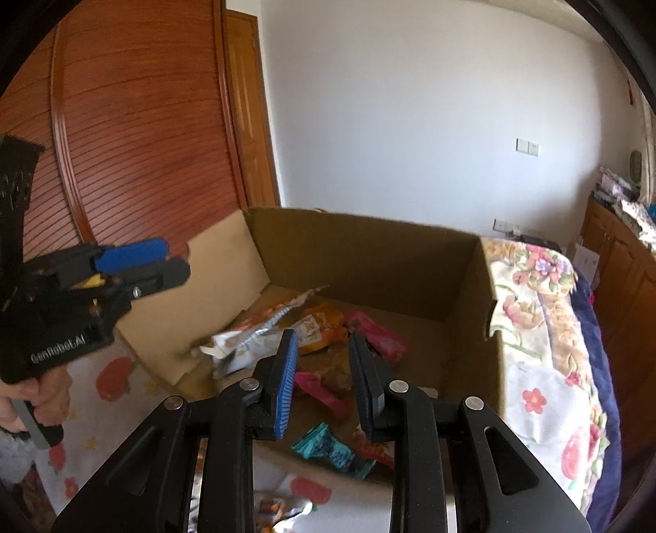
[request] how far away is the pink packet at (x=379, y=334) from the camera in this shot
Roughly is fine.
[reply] 24 cm, roughly.
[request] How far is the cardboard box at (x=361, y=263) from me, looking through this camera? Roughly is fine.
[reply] Around 29 cm.
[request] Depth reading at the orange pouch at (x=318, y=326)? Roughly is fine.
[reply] Approximately 28 cm.
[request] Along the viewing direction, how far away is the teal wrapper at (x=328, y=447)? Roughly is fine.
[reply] Close to 16 cm.
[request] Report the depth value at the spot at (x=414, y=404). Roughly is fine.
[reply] It's roughly 6 cm from the lens.
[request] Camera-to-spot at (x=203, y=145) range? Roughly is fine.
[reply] Approximately 80 cm.
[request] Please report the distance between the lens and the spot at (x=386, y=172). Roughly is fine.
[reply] I'd estimate 165 cm.
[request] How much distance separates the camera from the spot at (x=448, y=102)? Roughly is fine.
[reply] About 117 cm.
